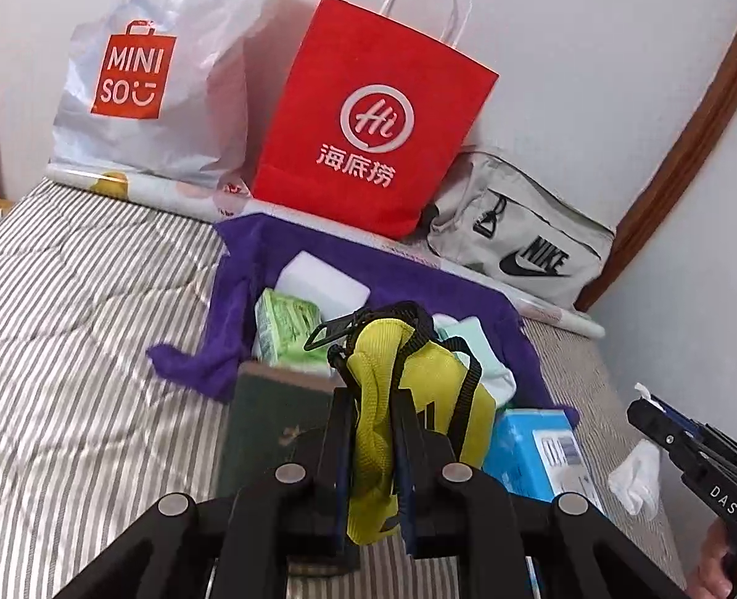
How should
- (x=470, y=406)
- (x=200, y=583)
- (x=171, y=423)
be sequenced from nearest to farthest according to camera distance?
(x=200, y=583), (x=470, y=406), (x=171, y=423)

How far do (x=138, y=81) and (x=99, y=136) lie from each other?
8.1 centimetres

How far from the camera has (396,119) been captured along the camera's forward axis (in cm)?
40.8

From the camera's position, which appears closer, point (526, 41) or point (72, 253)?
point (72, 253)

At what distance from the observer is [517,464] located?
0.897ft

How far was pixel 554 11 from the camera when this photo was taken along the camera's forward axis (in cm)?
39.7

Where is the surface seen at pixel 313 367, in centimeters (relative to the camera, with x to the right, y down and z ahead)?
(-3.9, 4.9, 26.7)

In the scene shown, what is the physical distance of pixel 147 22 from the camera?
0.248 metres

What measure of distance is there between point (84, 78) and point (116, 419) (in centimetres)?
35.1

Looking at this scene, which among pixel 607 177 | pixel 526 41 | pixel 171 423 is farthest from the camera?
pixel 607 177

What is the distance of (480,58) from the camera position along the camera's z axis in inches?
18.05

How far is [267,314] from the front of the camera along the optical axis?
284mm

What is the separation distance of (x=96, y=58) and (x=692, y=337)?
98.4cm

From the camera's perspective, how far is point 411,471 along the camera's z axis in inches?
3.00

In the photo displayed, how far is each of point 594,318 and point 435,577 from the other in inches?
28.84

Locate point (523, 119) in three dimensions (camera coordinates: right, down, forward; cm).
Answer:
(25.1, -29.2, 53.1)

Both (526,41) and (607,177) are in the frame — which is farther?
(607,177)

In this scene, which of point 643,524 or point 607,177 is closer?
point 643,524

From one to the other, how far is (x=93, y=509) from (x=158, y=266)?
0.229 meters

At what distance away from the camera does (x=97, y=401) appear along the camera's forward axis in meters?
0.211

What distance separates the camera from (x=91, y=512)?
0.516ft

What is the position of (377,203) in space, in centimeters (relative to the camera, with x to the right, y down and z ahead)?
(1.2, -12.5, 48.3)

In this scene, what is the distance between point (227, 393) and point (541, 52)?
1.999ft
